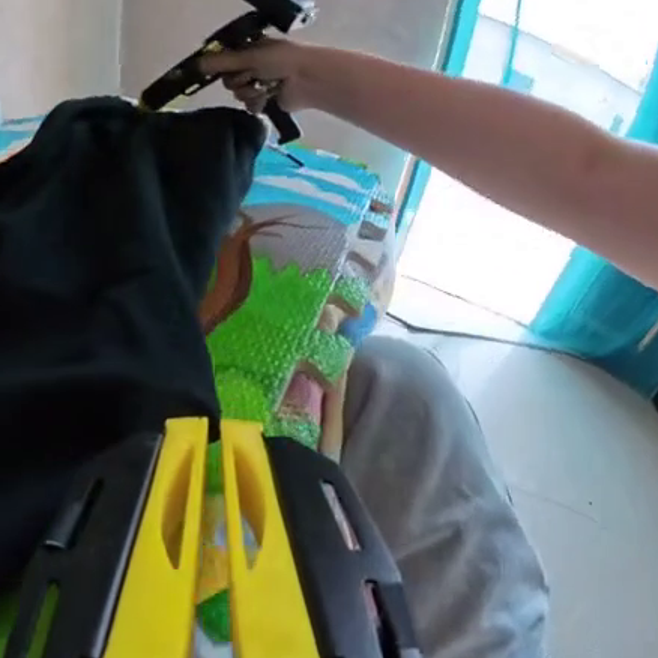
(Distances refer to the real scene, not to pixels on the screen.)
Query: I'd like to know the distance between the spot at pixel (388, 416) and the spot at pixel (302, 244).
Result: ~15.2 centimeters.
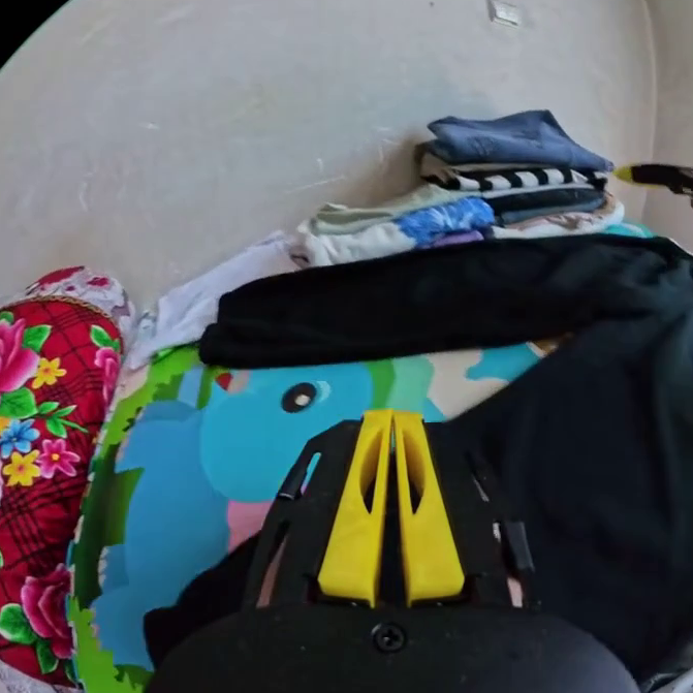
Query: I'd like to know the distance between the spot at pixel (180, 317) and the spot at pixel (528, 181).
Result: ~75.5 centimeters.
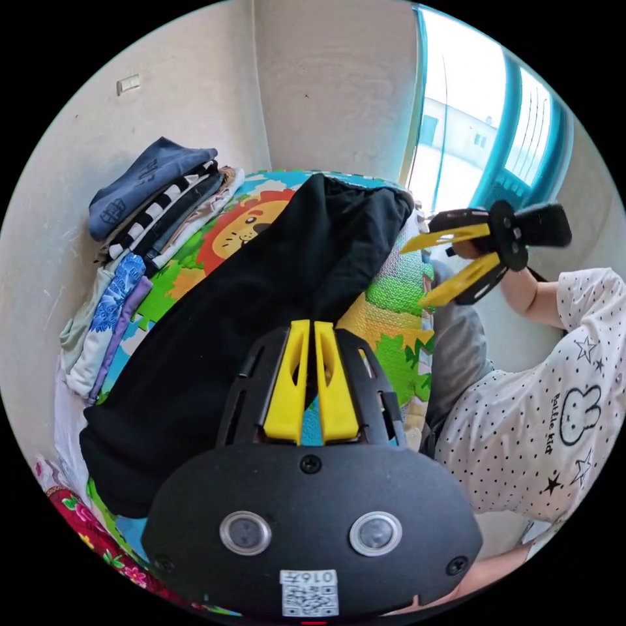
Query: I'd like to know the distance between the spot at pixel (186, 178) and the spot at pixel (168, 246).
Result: ~17.4 centimeters.
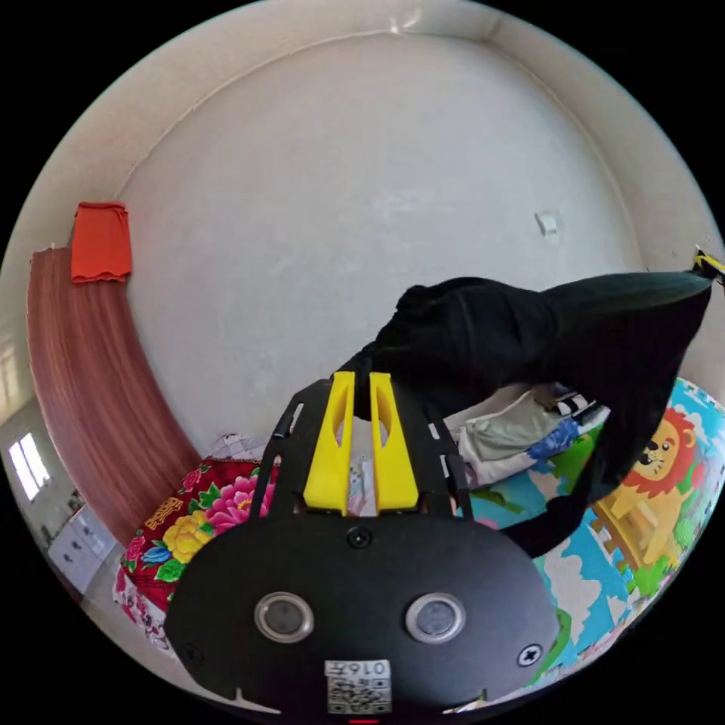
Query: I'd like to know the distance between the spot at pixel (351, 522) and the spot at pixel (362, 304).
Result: ~73.0 centimeters.
